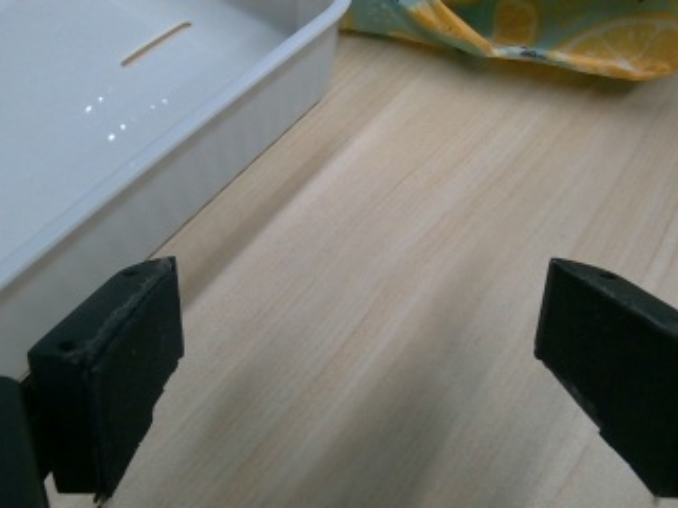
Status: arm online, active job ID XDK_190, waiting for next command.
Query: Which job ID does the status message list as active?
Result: XDK_190
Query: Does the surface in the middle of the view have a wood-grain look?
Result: Yes, it does.
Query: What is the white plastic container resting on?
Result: The light wooden surface.
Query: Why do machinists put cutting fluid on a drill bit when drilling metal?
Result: It cools and lubricates the bit so it cuts more cleanly and lasts longer.
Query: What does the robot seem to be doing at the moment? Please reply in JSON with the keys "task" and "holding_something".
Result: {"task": "unclear; the gripper is open above a tabletop", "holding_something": false}
Query: For this image, determine the depth of the table seen at <422, 263>. Round it. Don't use digits.
Result: Fourteen centimetres
